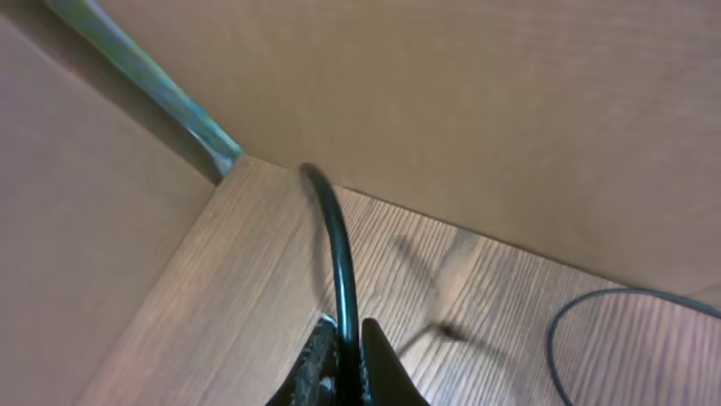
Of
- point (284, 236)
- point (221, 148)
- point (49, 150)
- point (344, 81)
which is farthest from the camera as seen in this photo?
point (221, 148)

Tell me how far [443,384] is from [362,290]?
0.14 metres

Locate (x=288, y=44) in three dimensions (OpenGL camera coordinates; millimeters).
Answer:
(-50, 115, -269)

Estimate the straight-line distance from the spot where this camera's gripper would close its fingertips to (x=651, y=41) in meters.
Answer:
0.17

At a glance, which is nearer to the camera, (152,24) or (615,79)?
(615,79)

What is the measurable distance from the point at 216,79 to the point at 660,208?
0.40 m

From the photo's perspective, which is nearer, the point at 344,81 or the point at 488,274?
the point at 344,81

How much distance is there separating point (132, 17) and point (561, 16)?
37.1 centimetres

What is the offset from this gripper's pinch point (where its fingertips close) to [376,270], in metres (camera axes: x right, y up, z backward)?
(0.025, -0.053, -0.368)

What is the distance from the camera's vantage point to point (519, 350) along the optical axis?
1.250ft

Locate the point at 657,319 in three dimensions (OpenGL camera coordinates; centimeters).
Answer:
(29.8, -11.8, -35.9)

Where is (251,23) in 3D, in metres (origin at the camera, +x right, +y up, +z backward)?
(-0.077, 0.130, -0.266)

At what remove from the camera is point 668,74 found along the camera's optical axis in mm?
157

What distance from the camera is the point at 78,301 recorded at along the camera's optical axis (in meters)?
0.45

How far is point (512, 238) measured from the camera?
1.345ft

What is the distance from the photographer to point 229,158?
1.976 feet

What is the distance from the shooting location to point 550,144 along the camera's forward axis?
0.23 m

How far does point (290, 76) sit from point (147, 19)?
0.533 feet

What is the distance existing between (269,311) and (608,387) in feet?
1.25

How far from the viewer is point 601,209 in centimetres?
27.5

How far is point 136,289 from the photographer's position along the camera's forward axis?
0.52 m

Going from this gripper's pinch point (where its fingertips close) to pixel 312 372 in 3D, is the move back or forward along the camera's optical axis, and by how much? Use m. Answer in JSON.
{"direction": "back", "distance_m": 0.031}

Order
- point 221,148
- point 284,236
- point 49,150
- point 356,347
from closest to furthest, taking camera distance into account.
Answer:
point 356,347
point 49,150
point 284,236
point 221,148

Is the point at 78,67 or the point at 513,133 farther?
the point at 78,67

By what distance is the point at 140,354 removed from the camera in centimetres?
50.4

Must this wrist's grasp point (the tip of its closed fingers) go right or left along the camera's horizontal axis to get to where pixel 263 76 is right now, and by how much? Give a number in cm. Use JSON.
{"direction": "left", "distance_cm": 8.6}

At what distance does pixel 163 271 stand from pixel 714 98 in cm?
61.8
